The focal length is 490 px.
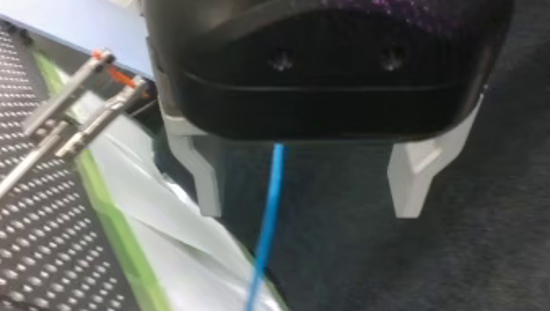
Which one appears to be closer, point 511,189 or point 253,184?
point 511,189

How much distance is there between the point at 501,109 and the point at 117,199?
0.561 metres

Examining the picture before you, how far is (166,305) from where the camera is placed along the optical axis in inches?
19.17

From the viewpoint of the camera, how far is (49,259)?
0.387 m

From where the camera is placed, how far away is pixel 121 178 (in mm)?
685

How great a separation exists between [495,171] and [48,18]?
75.7 cm

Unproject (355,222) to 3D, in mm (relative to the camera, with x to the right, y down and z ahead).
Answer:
(141, 117, 859)

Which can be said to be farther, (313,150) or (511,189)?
(313,150)

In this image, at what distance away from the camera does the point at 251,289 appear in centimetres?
80.0

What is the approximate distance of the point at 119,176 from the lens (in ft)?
2.261

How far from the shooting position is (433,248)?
69.9 centimetres

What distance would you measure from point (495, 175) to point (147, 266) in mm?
487

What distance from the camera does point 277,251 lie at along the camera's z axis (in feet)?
3.150

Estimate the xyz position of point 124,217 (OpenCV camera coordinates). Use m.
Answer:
(-0.175, 0.072, 0.573)

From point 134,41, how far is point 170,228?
55.0 centimetres

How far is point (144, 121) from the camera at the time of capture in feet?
4.609

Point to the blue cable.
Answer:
(269, 212)

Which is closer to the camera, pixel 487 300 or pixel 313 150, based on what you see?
pixel 487 300
